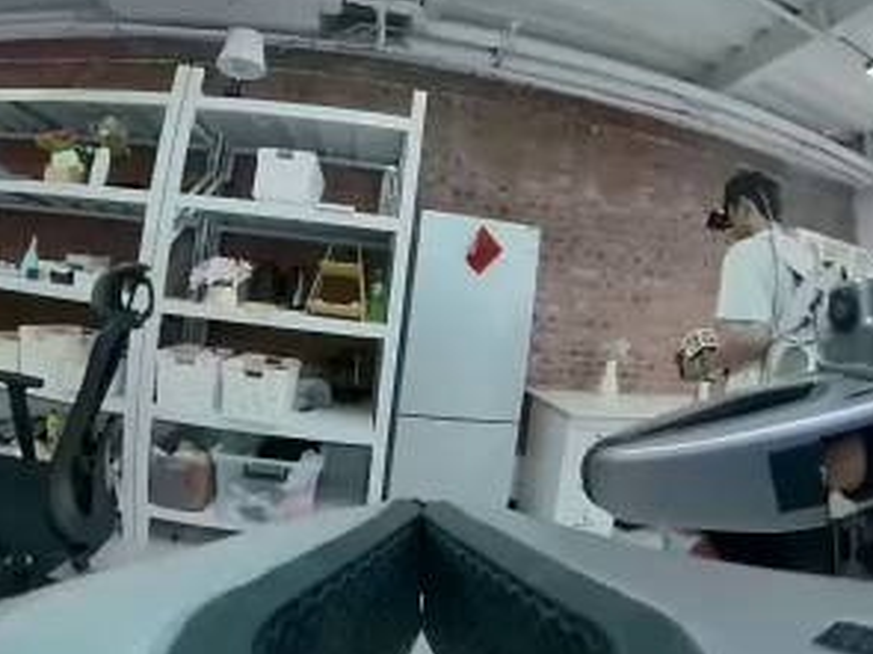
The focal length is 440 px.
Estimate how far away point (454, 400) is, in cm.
180.3
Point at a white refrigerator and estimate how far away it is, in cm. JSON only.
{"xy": [472, 267], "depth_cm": 183.8}
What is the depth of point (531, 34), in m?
2.63
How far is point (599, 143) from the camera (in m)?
2.65
